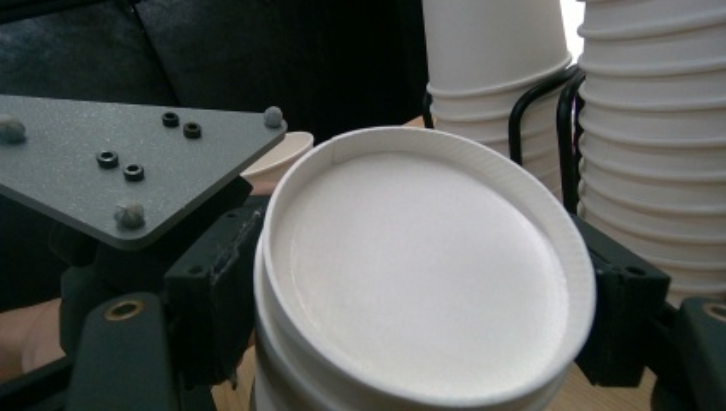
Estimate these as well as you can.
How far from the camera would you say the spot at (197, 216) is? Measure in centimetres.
10.1 centimeters
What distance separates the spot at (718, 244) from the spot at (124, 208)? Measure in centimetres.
20.8 centimeters
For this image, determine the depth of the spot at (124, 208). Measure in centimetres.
7.4 centimeters
